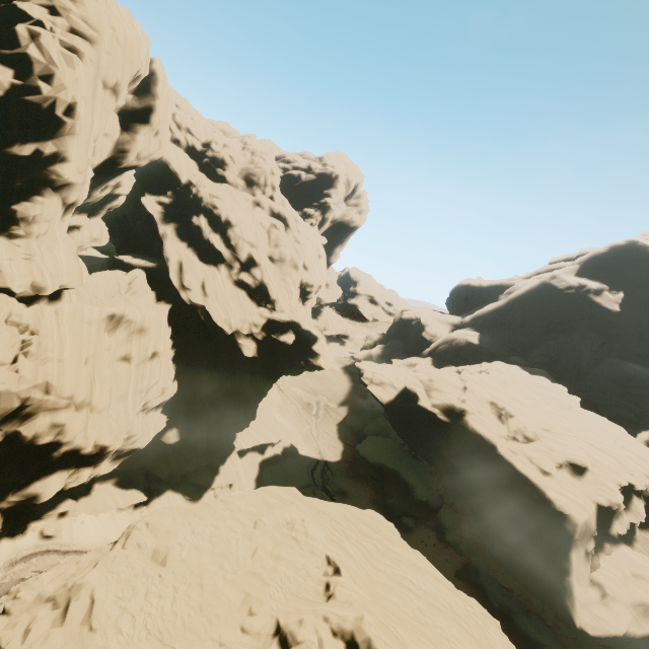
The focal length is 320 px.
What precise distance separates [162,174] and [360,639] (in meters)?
51.0

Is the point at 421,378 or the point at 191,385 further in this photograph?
the point at 421,378

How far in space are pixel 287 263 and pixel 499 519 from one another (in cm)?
3863

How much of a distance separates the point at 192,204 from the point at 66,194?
72.0 feet

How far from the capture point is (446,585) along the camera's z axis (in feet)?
68.9

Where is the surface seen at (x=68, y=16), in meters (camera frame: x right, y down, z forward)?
(-16.23, -19.50, 20.56)

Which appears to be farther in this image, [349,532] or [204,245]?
[204,245]

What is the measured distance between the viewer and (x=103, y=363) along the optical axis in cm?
2547

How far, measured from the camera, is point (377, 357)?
79.1 meters

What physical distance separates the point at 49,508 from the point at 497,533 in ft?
133

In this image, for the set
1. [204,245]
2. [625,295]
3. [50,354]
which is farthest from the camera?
[625,295]

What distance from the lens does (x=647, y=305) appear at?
60.4 m

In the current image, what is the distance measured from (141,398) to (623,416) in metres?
66.7

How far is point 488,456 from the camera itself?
36969mm

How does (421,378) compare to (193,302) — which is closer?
(193,302)

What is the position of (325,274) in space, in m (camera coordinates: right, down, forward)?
(0.08, -8.37, 54.12)

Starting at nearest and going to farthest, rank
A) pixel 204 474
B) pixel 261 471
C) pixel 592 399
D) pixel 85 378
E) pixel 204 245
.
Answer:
pixel 85 378, pixel 204 474, pixel 204 245, pixel 261 471, pixel 592 399

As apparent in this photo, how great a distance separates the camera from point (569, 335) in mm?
60812

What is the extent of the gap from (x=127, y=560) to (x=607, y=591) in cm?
3837

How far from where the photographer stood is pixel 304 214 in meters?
63.3

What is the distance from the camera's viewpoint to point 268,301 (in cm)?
4150

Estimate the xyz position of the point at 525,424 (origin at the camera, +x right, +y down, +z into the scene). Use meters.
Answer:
(24.11, 11.97, 38.88)

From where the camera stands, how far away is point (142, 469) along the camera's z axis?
34500 millimetres
